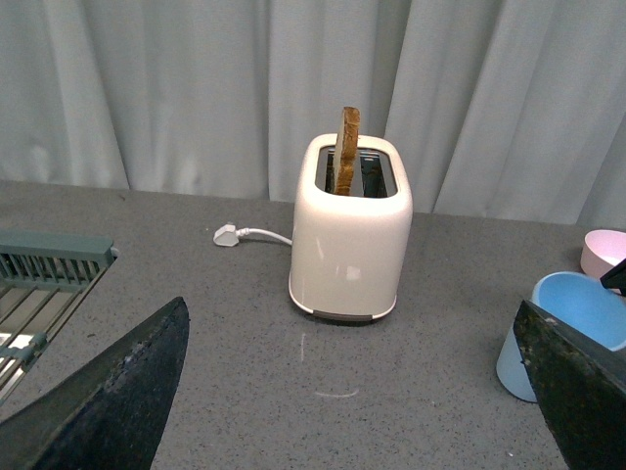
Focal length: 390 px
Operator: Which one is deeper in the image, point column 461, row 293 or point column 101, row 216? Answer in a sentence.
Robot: It would be point column 101, row 216.
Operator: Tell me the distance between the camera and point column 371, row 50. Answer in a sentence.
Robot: Point column 371, row 50 sits about 58.4 cm away.
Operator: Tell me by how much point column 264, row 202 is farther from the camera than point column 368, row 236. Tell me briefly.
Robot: About 32.7 cm.
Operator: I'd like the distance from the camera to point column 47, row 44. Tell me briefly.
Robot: Close to 62.0 cm.
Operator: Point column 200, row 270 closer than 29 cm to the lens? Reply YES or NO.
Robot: NO
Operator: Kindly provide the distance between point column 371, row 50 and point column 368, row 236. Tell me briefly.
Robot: Roughly 33.6 cm in a straight line.
